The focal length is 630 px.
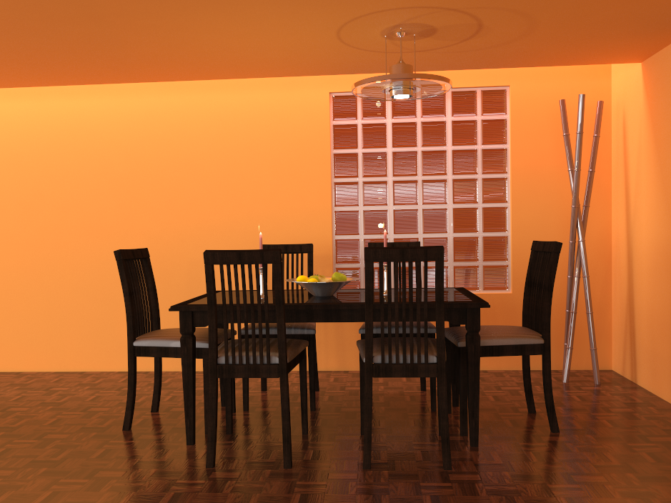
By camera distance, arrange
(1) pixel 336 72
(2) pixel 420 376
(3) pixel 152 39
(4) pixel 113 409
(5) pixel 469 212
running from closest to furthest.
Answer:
(2) pixel 420 376
(3) pixel 152 39
(4) pixel 113 409
(1) pixel 336 72
(5) pixel 469 212

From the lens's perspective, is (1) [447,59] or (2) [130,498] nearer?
(2) [130,498]

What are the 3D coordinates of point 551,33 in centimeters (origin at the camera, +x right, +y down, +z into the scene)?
(95, -96, 282)

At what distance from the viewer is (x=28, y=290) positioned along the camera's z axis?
4.04m

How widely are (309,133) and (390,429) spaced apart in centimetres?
194

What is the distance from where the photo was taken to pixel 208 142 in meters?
3.94

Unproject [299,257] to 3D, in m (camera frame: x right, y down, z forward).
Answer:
(-0.22, 0.04, 3.92)

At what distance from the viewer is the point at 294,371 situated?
3919mm

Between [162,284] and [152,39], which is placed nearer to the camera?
[152,39]

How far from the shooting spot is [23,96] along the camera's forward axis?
4.01m

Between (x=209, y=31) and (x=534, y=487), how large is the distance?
7.09ft

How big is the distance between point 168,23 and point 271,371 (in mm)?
1455

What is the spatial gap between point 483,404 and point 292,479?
50.1 inches

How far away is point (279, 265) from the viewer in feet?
7.42

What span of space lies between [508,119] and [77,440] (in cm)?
291

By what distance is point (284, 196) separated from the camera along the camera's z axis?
12.9ft

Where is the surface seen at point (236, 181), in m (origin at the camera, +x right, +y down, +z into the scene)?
(-0.61, -0.44, 3.94)

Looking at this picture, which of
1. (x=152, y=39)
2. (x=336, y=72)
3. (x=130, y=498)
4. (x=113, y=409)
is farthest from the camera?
(x=336, y=72)

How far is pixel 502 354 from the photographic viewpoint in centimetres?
264

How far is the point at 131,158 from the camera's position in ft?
13.0

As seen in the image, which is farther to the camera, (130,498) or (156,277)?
(156,277)

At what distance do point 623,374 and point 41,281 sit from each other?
3.60m

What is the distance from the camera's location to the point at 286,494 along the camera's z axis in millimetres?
2067
